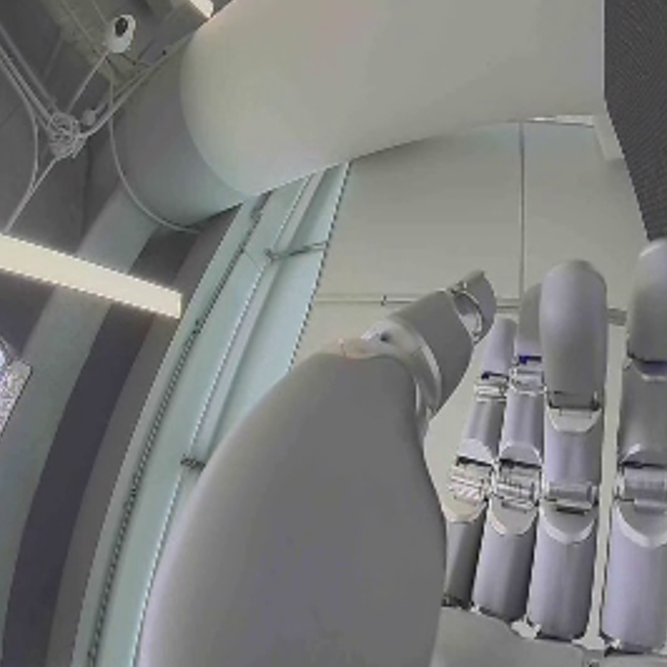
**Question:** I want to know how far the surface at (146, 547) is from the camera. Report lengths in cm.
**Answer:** That's 120.3 centimetres.

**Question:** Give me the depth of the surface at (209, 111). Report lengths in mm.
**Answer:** 1233 millimetres.

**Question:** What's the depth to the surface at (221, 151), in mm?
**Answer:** Close to 1376 millimetres.

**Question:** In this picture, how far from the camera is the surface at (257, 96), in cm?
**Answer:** Approximately 114.9 centimetres.

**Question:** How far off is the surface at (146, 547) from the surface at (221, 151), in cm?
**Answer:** The distance is about 131.5 centimetres.

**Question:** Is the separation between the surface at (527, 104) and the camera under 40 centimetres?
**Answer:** Nope

